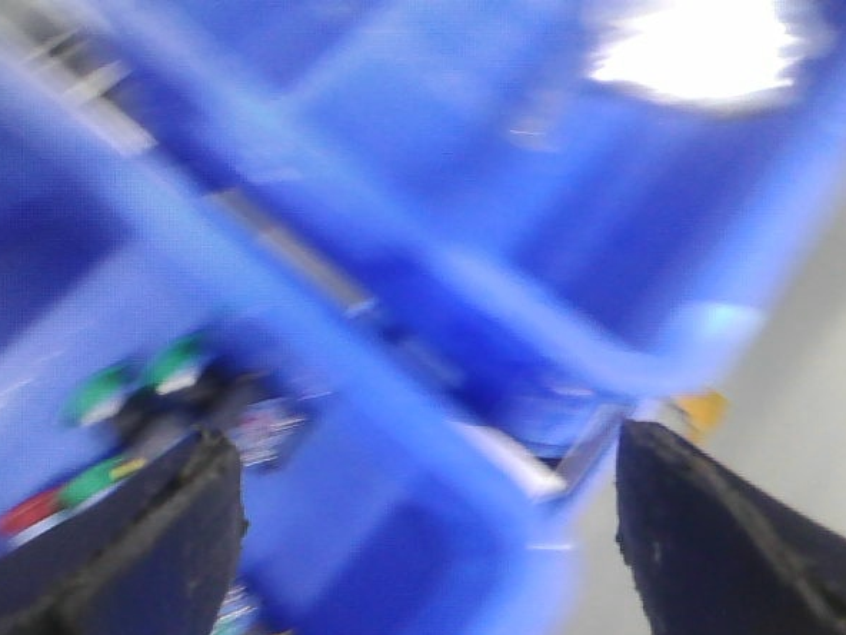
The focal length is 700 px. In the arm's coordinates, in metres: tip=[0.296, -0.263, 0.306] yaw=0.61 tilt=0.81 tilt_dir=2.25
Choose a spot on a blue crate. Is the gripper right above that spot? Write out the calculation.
Blue crate: at (392, 544)
Where the gripper would land: (438, 609)
Offset right in the image ≈ -0.024 m
Offset up in the image ≈ 0.029 m
Image right, in the arm's axes = (cos(yaw), sin(yaw)) = (cos(0.61), sin(0.61)) = (0.820, 0.573)
Image up, in the arm's axes = (-sin(yaw), cos(yaw)) = (-0.573, 0.820)
Move = offset right × image right + offset up × image up = -0.024 × (0.820, 0.573) + 0.029 × (-0.573, 0.820) = (-0.036, 0.010) m
Goal = tip + move = (0.296, -0.263) + (-0.036, 0.010) = (0.260, -0.253) m
Distance to move = √((-0.036)² + 0.010²) = 0.037 m
Lined up (within 0.02 m)? 0.037 ≥ 0.02, so no
